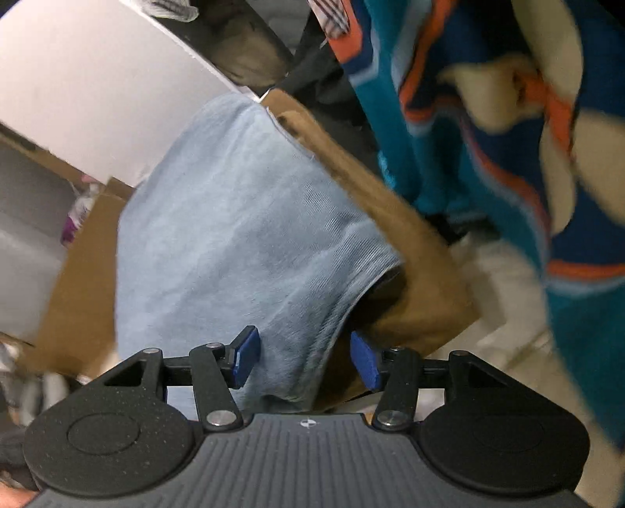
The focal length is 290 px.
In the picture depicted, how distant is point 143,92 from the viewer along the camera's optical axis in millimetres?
293

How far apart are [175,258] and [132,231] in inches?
4.27

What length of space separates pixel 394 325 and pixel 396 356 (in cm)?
7.1

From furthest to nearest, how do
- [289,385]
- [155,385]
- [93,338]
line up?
[93,338], [289,385], [155,385]

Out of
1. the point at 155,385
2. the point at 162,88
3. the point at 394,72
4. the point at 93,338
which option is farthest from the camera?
the point at 93,338

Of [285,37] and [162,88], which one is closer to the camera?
[162,88]

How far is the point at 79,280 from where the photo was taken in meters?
0.436

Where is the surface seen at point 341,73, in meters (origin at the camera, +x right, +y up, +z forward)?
(0.042, 0.251, 0.318)

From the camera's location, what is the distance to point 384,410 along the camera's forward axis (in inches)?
2.43

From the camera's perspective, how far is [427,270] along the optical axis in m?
0.163

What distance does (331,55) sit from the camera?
12.36 inches

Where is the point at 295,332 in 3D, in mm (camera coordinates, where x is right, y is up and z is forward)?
(-7, -33, 147)

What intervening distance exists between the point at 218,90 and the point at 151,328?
0.321m

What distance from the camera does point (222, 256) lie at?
0.201 meters

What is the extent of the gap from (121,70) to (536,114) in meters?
0.427

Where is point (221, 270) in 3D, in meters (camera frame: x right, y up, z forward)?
(-0.061, -0.002, 0.197)

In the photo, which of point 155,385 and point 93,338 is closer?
point 155,385

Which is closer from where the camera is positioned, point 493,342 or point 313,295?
point 313,295

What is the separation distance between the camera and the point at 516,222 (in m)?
0.129

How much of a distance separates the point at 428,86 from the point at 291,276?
0.403 ft

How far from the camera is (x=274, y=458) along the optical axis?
4.6 centimetres

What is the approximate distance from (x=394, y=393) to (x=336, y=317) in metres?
0.078

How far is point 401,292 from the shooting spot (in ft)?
0.536
